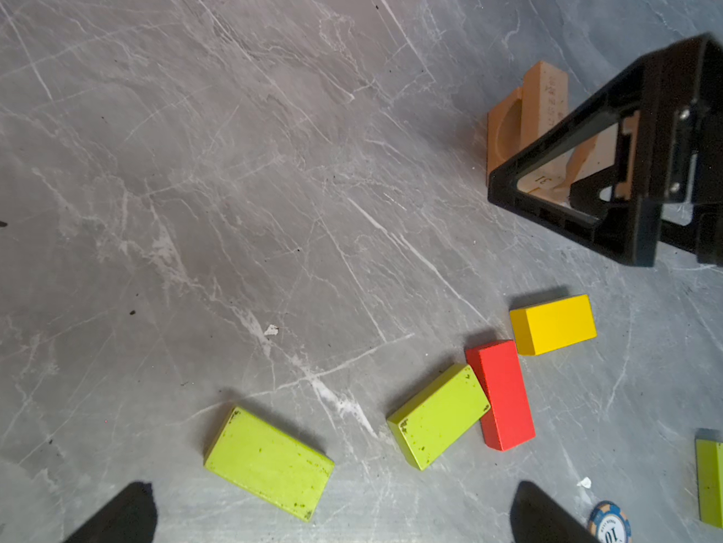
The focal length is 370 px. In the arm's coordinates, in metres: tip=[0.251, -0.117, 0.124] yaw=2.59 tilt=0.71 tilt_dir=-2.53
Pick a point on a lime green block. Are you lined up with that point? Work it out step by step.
Lime green block: pixel (270, 462)
Where the gripper would land if lowered straight down: (264, 435)
Gap right in the picture ≈ 0.003 m
Gap up in the picture ≈ -0.013 m
Picture right, in the arm's axes = (cos(yaw), sin(yaw)) = (cos(2.59), sin(2.59)) = (-0.852, 0.524)
Picture up, in the arm's axes = (-sin(yaw), cos(yaw)) = (-0.524, -0.852)
Move = gap right * picture right + gap up * picture up = 0.003 * (-0.852, 0.524) + (-0.013) * (-0.524, -0.852) = (0.004, 0.013) m
Goal = tip + move = (0.251, -0.117) + (0.004, 0.013) = (0.255, -0.104) m
Distance to move = sqrt(0.004^2 + 0.013^2) = 0.014 m
Lined up (within 0.02 m)? 0.014 < 0.02, so yes
